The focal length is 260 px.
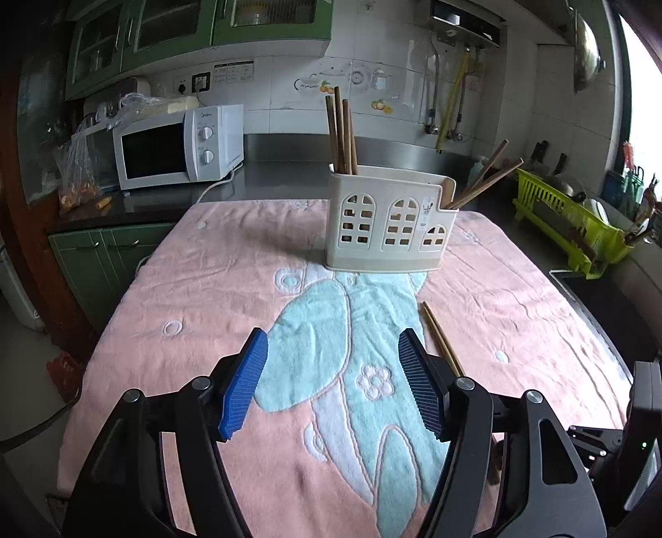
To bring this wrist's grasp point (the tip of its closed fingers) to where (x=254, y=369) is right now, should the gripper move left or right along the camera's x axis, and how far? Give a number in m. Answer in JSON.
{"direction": "left", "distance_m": 0.032}

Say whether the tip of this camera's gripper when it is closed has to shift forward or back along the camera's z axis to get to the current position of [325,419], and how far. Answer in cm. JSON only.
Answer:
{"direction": "forward", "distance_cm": 7.0}

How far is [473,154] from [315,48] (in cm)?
89.6

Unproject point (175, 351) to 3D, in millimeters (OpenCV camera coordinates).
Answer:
(-174, 93, 231)

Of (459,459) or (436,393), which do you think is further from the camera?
(436,393)

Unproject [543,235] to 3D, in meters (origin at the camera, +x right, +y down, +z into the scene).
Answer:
(0.729, -0.112, 0.659)

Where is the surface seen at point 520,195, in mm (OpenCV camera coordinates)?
(681, -262, 720)

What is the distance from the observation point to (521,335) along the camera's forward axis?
0.286 meters

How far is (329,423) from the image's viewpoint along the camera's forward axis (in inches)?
7.77

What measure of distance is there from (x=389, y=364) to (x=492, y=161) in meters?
0.296

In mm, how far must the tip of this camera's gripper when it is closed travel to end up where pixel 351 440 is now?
128

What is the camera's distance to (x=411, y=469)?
0.161 m

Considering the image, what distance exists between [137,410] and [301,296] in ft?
0.903

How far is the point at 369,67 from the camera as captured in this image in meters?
0.829

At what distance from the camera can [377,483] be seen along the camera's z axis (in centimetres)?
15.2

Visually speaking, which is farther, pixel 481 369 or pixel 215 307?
pixel 215 307

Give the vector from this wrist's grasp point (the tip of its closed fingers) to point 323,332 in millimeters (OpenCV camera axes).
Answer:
(-11, 39, 152)

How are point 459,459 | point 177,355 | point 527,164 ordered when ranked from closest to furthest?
point 459,459 < point 177,355 < point 527,164

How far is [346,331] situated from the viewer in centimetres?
28.7

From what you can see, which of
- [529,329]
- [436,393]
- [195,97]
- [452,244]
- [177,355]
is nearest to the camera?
[436,393]

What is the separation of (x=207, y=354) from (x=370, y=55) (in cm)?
117.1

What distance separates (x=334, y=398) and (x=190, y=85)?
1.229 m

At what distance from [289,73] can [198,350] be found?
1.063 meters

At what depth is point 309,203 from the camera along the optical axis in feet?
1.907

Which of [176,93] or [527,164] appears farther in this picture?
[527,164]

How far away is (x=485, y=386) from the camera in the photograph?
0.227 meters

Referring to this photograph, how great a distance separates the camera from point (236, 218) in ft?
1.630
